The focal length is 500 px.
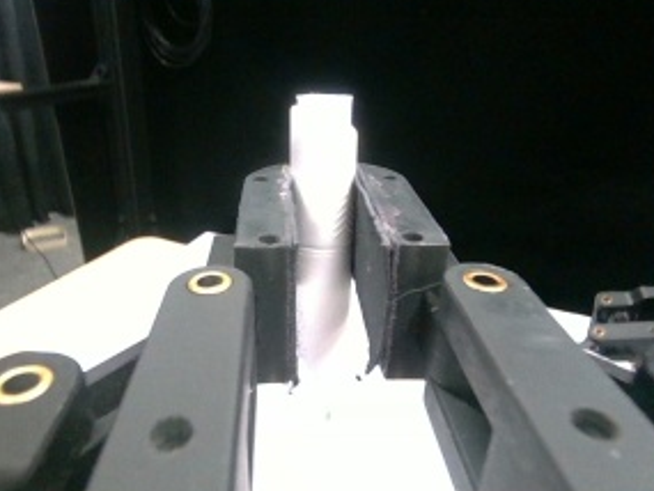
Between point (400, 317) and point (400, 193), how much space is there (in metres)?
0.026

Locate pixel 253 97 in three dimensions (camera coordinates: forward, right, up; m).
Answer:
(1.157, -0.174, 0.347)

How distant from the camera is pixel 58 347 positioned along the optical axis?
1.221 ft

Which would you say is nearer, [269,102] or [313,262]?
[313,262]

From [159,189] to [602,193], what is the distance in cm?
105.7

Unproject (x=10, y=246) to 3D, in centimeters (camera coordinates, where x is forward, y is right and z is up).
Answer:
(200.3, -133.3, -0.5)

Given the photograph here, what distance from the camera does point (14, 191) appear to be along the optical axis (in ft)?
6.320

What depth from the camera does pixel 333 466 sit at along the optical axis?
0.295 meters

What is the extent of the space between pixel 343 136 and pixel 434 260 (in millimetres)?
30

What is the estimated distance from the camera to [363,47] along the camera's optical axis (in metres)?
1.020

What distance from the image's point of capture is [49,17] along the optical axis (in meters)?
1.097

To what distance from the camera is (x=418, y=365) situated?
9.0 cm

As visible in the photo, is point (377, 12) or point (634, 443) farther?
point (377, 12)

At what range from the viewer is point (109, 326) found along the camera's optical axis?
0.406 m

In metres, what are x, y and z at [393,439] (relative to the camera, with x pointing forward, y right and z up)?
(0.318, 0.041, -0.122)

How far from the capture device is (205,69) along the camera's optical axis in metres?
1.183

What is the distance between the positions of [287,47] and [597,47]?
23.39 inches

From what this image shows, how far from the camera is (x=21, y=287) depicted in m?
1.742

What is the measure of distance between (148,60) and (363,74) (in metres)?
0.567

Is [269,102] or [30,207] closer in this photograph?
[269,102]

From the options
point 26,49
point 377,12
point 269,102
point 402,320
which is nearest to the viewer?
point 402,320

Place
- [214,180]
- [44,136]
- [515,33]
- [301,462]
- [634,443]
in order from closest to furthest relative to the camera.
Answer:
[634,443] < [301,462] < [515,33] < [214,180] < [44,136]

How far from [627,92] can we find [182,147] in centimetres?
98.1
